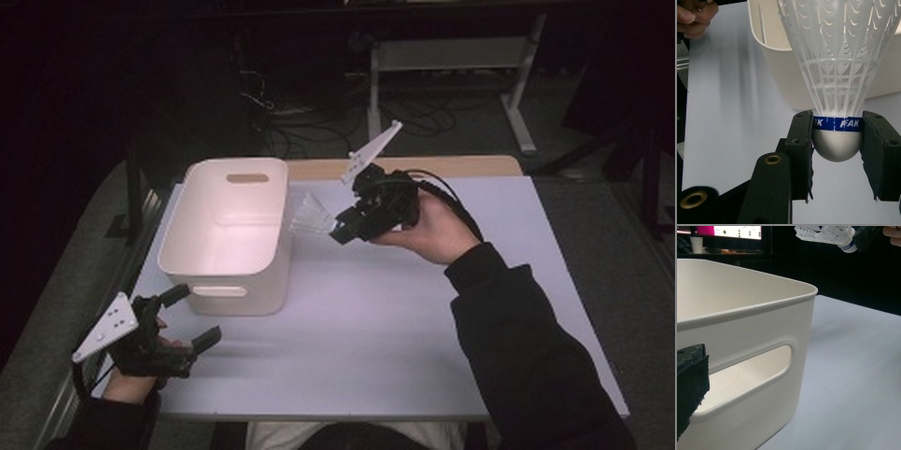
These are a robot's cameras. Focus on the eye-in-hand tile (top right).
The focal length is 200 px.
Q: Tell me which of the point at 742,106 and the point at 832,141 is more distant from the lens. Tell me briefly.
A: The point at 742,106.
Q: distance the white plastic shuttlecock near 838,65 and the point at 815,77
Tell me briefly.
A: Around 1.1 centimetres.
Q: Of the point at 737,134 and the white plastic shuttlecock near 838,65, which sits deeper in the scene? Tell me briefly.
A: the point at 737,134
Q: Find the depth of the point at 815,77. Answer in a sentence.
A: It's 8.5 centimetres away.
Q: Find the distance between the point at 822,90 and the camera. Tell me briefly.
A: Roughly 8.6 centimetres from the viewpoint.
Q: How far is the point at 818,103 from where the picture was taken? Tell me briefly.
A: 8.9 centimetres or so.
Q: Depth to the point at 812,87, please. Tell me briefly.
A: Maybe 8.9 centimetres.
